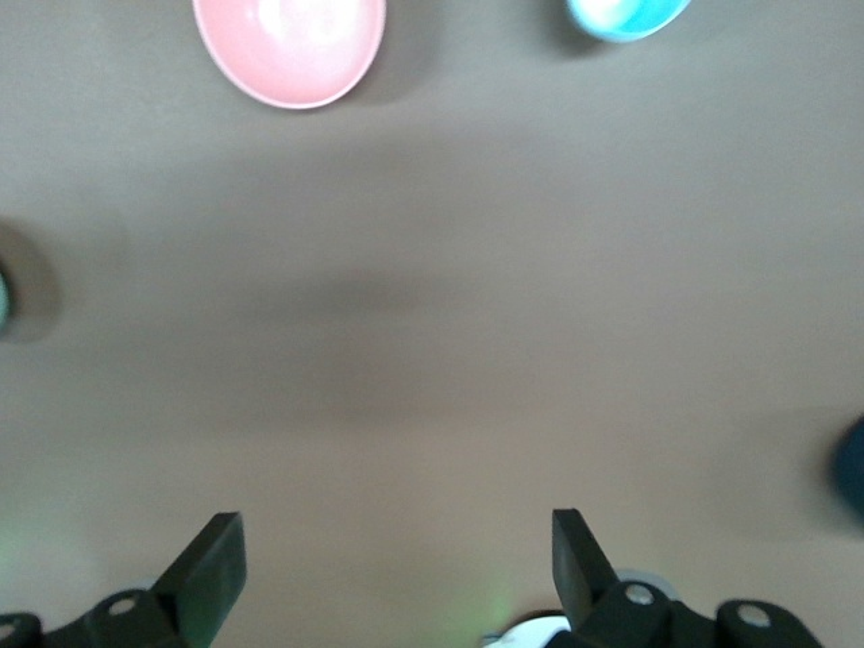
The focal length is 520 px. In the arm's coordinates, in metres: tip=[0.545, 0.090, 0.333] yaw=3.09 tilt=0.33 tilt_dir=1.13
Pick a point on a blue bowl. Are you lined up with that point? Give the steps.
Blue bowl: pixel (618, 20)
Spot straight below the gripper: (466, 240)
Gap right in the picture ≈ 0.110 m
Gap up in the picture ≈ 0.170 m
Picture right, in the arm's axes = (cos(yaw), sin(yaw)) = (cos(3.09), sin(3.09)) = (-0.999, 0.052)
Picture up, in the arm's axes = (-sin(yaw), cos(yaw)) = (-0.052, -0.999)
Move = gap right × picture right + gap up × picture up = 0.110 × (-0.999, 0.052) + 0.170 × (-0.052, -0.999) = (-0.119, -0.164) m
New position = tip + move = (0.545, 0.090) + (-0.119, -0.164) = (0.426, -0.074) m
Distance to move = √((-0.119)² + (-0.164)²) = 0.203 m
Lined up (within 0.02 m)? 0.203 ≥ 0.02, so no
